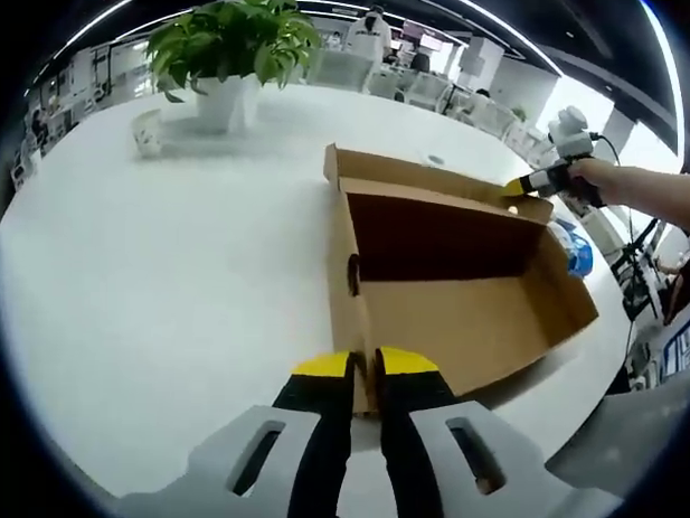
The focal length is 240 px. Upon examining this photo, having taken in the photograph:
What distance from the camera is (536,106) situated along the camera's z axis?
10.523 feet

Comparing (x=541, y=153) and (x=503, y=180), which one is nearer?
(x=503, y=180)

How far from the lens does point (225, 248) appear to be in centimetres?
23.1

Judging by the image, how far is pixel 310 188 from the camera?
320 millimetres

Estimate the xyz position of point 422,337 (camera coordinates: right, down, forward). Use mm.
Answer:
(70, 73, 202)

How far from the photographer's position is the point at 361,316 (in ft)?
0.383

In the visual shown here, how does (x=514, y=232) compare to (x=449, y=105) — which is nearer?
(x=514, y=232)

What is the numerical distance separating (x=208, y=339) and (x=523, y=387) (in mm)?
324

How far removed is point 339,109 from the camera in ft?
1.958

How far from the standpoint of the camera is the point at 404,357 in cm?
9.9

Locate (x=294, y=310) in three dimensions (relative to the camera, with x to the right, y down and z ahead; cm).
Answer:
(-4.5, 4.6, 20.6)

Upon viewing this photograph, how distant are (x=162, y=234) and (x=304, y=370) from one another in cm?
25.3

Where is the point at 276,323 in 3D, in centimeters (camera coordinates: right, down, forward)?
(-5.9, 5.6, 19.5)

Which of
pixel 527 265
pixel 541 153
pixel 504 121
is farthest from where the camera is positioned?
pixel 541 153

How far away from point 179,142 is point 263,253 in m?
0.366

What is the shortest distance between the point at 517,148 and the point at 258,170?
381.8 cm

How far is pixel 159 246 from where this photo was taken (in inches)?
8.35

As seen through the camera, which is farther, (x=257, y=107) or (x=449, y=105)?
(x=449, y=105)

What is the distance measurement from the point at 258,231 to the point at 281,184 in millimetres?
95

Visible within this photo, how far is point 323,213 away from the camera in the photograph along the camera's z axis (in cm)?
29.3

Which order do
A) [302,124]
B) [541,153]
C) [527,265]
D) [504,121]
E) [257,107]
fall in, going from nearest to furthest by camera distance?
[527,265]
[302,124]
[257,107]
[504,121]
[541,153]

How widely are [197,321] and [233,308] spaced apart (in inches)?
1.49

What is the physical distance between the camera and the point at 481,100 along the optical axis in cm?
217.7
